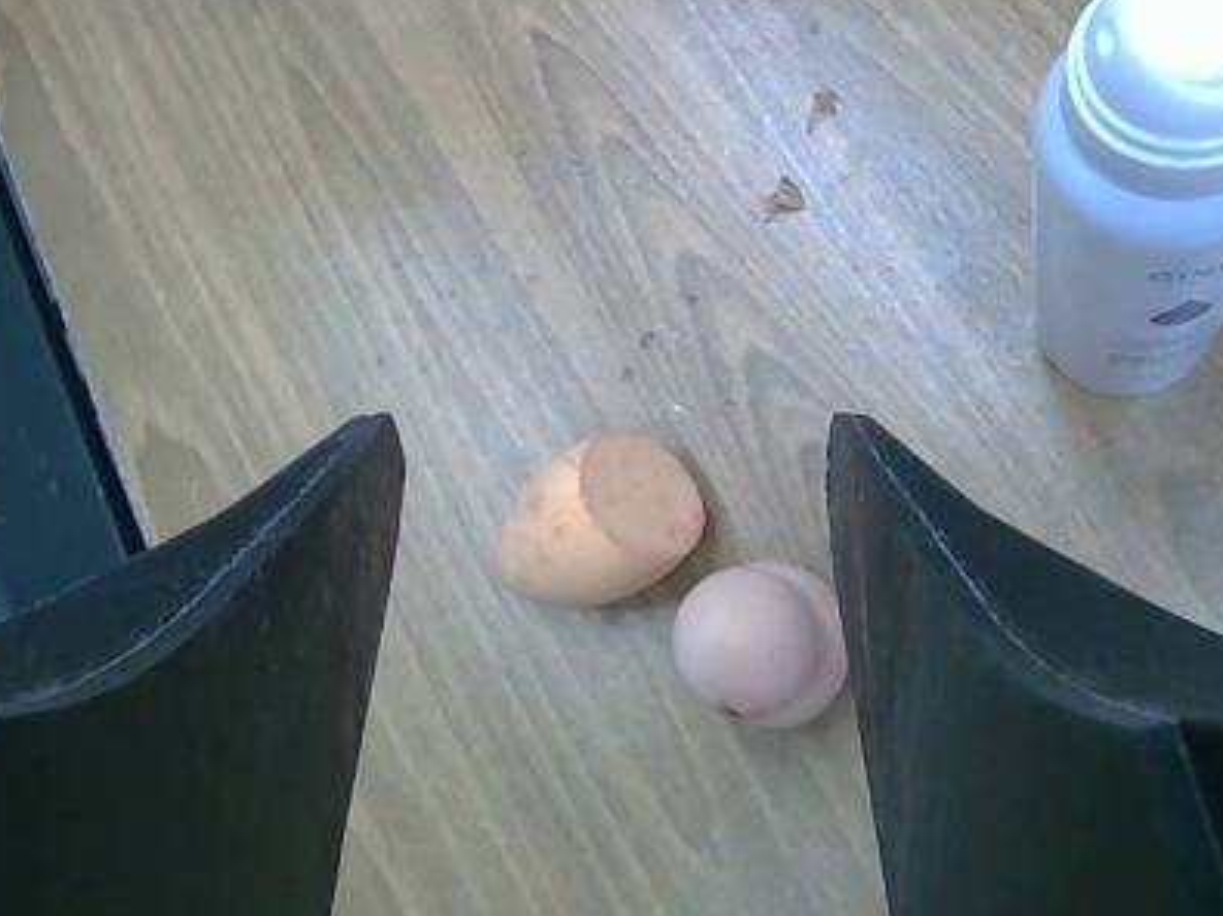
What width must the gripper clear to close on the peach egg-shaped sponge located at 611,512? I need it in cm. Digits only. 3.8
Of the peach egg-shaped sponge located at 611,512 and the white bottle, which lies nearer to the camera? white bottle
how long is the peach egg-shaped sponge located at 611,512
I need it in cm. Digits only. 5.3
